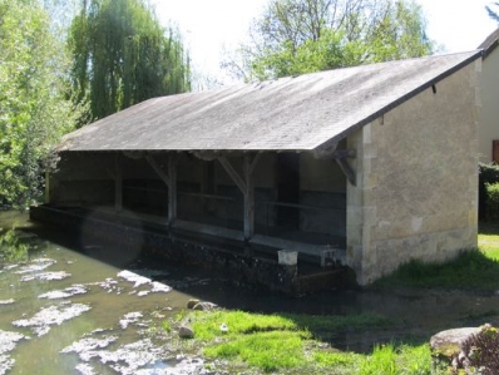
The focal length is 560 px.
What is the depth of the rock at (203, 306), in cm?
762.3
